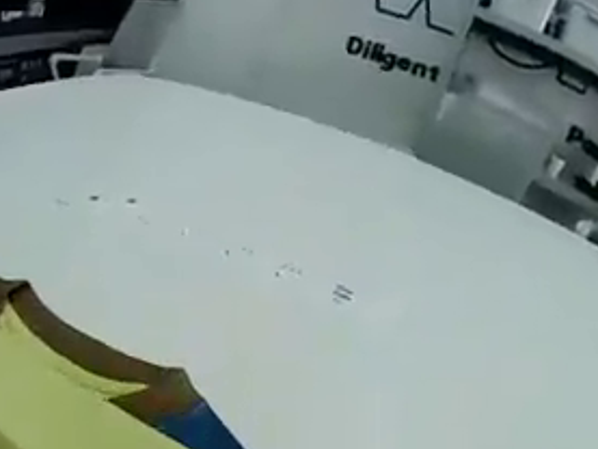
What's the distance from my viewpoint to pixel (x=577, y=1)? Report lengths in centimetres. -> 151
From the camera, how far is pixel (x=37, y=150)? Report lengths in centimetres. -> 46
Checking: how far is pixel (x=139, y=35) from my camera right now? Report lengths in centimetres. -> 201
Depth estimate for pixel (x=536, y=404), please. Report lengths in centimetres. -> 27
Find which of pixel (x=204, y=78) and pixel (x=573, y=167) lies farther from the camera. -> pixel (x=204, y=78)
